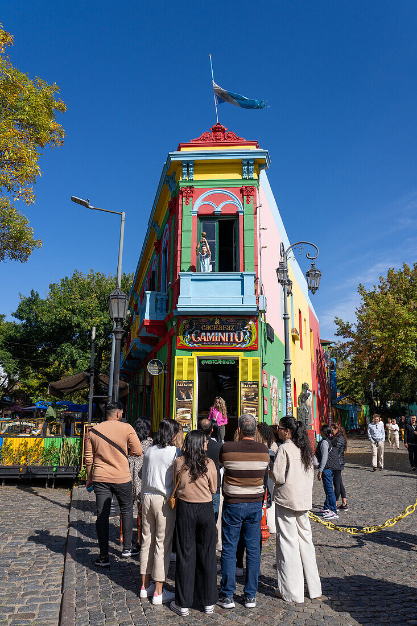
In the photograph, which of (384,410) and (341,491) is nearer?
(341,491)

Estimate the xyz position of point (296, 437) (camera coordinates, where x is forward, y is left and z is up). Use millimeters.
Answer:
(4973, -937, -1327)

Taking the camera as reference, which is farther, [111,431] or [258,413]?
[258,413]

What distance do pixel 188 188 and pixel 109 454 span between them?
360 inches

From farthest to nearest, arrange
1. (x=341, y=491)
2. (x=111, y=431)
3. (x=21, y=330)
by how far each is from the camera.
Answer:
(x=21, y=330) > (x=341, y=491) > (x=111, y=431)

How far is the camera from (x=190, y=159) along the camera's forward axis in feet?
43.0

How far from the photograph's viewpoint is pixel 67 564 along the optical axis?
5.71 m

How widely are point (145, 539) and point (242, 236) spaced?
9344 millimetres

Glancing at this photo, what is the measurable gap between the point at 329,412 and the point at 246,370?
23.2 m

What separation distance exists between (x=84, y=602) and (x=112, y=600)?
27cm

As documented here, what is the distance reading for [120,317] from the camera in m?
9.61

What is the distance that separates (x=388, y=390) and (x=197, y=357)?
29.3 m

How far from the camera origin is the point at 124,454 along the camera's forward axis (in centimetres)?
579

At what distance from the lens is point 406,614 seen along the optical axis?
14.4 ft

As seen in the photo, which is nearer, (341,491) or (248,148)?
(341,491)

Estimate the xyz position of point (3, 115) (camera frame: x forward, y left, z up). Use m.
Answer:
(11.66, 5.11, 4.91)

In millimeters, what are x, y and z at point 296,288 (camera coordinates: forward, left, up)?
(21609, -4047, 1117)

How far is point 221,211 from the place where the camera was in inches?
514

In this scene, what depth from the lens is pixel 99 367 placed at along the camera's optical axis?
33781mm

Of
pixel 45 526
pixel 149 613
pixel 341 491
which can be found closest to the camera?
pixel 149 613

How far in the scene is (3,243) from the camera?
13.0m

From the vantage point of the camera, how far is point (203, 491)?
14.7 feet

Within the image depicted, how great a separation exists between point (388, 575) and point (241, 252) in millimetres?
8669
